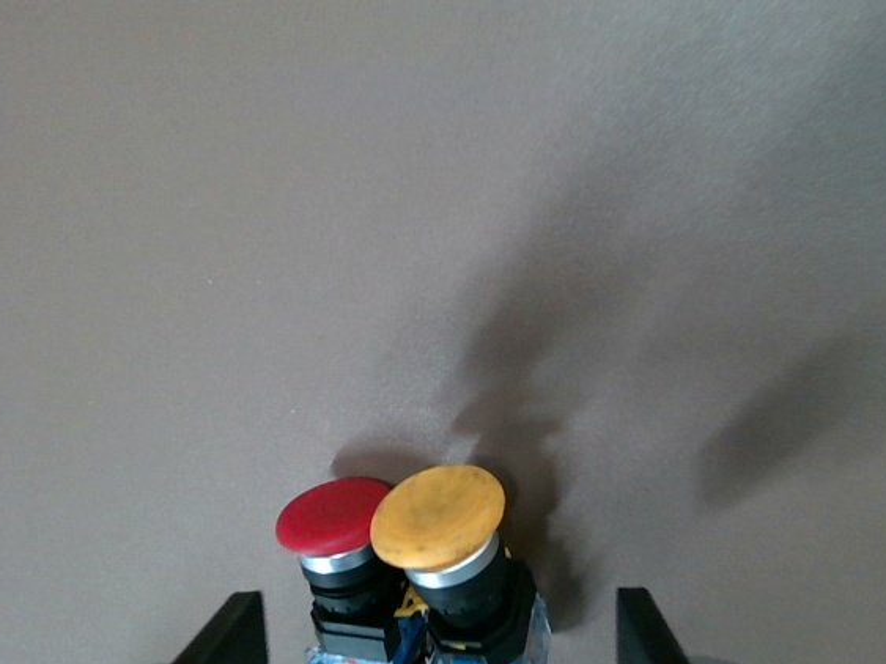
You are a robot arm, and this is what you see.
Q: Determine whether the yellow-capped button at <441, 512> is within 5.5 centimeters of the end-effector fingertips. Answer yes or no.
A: yes
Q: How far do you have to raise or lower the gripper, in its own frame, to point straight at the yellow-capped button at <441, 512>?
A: up 2.2 centimeters
